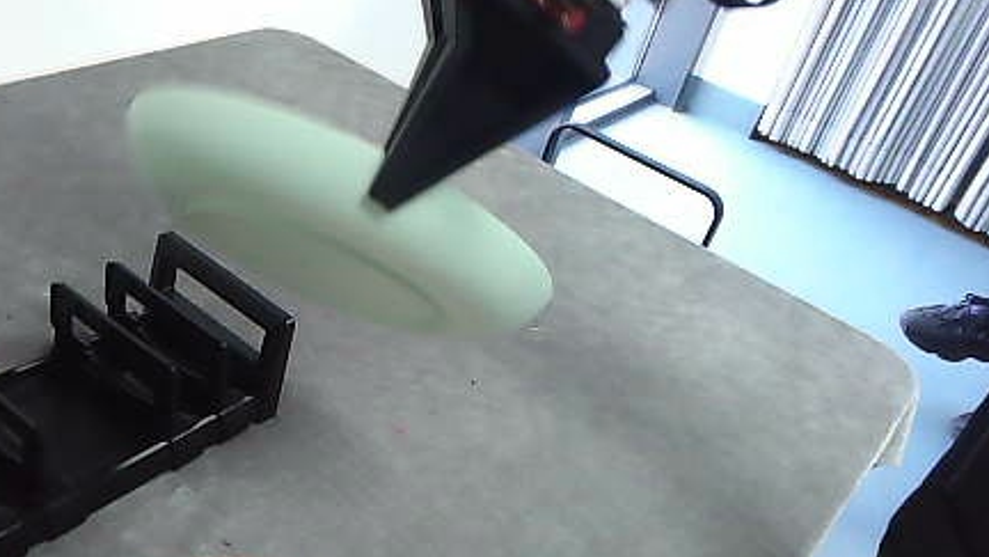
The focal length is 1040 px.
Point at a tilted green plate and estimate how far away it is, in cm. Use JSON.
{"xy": [337, 212], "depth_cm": 41.2}
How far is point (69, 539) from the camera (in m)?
0.576
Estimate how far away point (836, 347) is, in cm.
93.1
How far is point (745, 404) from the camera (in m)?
0.826
